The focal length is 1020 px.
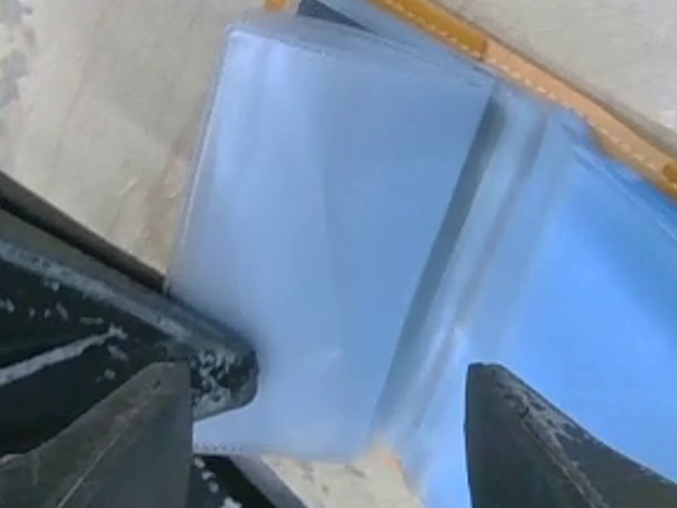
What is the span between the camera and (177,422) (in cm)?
13.5

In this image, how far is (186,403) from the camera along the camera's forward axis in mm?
145

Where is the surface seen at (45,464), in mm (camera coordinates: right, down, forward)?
(-29, 20, 100)

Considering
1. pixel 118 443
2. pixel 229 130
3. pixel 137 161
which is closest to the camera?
pixel 118 443

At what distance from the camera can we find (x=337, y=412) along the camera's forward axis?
0.22 meters

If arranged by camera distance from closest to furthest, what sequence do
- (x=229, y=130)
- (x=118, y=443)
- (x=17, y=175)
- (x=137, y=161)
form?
(x=118, y=443) < (x=229, y=130) < (x=137, y=161) < (x=17, y=175)

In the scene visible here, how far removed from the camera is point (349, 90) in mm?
191

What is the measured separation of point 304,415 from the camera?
0.22 m

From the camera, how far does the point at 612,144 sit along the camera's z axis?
0.612 feet

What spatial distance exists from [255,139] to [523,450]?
0.10 m

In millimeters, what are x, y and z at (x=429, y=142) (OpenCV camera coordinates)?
(18, -22, 198)

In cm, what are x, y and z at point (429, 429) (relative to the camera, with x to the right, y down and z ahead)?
(2.0, 3.8, 22.7)

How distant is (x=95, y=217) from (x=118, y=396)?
19.8 centimetres

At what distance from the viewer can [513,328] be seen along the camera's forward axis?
0.669 feet

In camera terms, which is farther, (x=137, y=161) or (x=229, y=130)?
(x=137, y=161)

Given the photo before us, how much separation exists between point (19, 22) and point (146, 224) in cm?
8.2

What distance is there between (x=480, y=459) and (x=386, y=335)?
0.265 ft

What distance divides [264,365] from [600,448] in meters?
0.11

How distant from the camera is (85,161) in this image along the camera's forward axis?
0.31 m

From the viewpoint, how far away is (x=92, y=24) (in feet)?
0.96

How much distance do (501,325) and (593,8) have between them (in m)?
0.07

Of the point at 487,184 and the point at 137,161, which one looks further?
the point at 137,161

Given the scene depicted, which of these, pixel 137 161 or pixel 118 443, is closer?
pixel 118 443
